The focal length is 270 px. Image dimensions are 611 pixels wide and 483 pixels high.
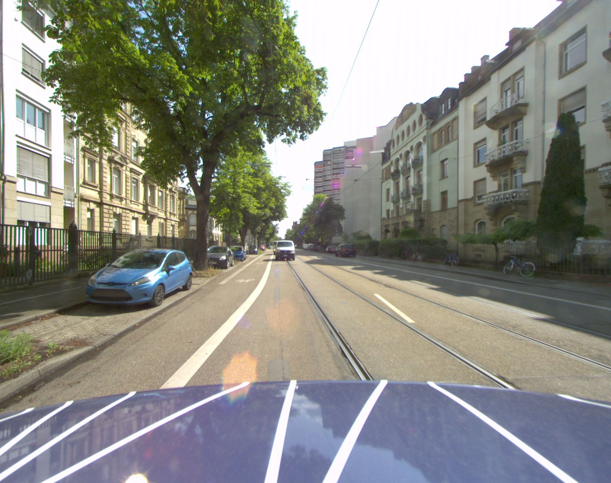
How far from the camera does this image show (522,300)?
845 cm

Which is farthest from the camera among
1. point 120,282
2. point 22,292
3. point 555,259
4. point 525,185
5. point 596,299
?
point 525,185

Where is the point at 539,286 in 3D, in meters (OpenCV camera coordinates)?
(9.52, 1.86, 11.31)

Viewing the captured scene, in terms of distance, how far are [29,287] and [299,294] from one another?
345 inches

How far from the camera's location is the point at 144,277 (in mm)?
6637

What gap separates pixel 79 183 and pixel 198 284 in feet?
48.5

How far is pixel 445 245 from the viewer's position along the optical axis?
2690cm

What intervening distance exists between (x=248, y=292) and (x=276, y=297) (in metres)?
1.65

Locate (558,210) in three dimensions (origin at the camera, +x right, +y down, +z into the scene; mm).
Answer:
(11288, -1366, 12523)

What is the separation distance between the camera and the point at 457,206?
27.7 metres

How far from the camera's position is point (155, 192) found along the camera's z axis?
29420 millimetres

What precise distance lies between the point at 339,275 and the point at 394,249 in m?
16.0

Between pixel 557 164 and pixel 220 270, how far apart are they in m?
18.1

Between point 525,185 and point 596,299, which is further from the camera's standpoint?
point 525,185

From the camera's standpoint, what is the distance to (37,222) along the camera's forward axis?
14.9 m

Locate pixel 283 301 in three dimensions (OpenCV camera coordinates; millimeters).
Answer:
(-654, 1741, 7673)

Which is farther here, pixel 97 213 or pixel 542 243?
pixel 97 213

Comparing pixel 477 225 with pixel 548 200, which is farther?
pixel 477 225

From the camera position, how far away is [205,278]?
12023 mm

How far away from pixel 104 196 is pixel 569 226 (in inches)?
1137

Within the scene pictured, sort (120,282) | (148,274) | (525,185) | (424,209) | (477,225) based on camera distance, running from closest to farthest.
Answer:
1. (120,282)
2. (148,274)
3. (525,185)
4. (477,225)
5. (424,209)

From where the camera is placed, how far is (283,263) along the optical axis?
22587 millimetres

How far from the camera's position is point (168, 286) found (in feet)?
23.9
